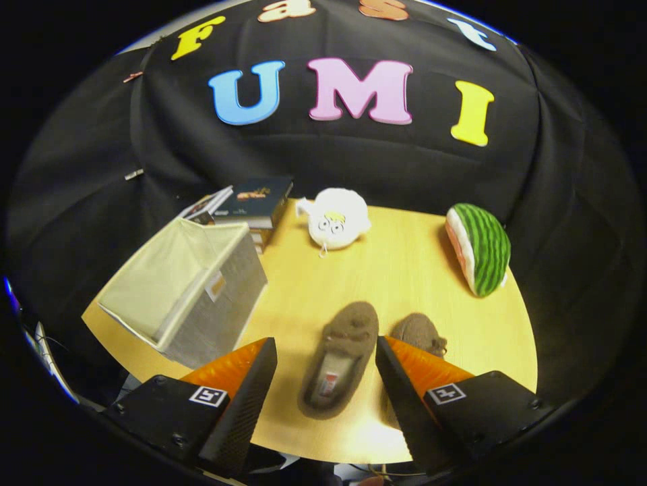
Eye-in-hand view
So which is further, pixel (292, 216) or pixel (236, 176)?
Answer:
pixel (236, 176)
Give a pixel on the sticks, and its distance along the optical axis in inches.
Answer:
not visible
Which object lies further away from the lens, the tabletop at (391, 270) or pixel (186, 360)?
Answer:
tabletop at (391, 270)
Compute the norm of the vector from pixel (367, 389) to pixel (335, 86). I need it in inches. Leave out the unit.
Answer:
35.7
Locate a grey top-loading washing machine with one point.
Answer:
no grey top-loading washing machine in this image
